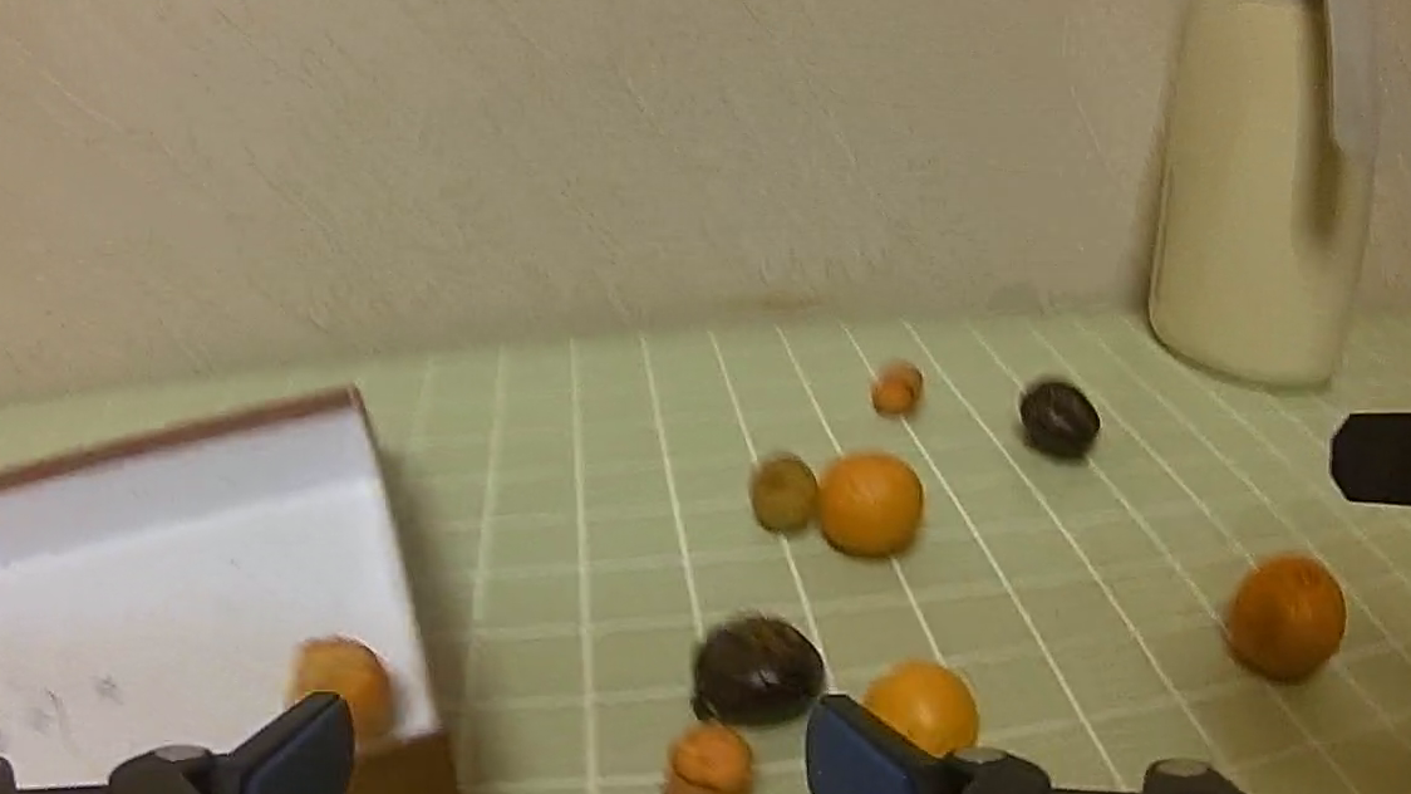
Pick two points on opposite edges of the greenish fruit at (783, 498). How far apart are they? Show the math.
Physical size ≈ 3.0 cm
Edges: (783, 452), (783, 534)
Size in pixels = 534 − 452 = 82 px
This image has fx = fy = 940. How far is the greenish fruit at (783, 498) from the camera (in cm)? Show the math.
Depth = focal length × physical size / size in pixels = 940 × 3.0 / 82 = 34.4 cm
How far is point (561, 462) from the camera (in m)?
0.408
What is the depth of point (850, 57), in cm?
46.8
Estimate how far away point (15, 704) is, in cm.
28.6
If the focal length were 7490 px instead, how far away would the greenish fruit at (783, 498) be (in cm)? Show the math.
Depth = focal length × physical size / size in pixels = 7490 × 3.0 / 82 = 274.0 cm
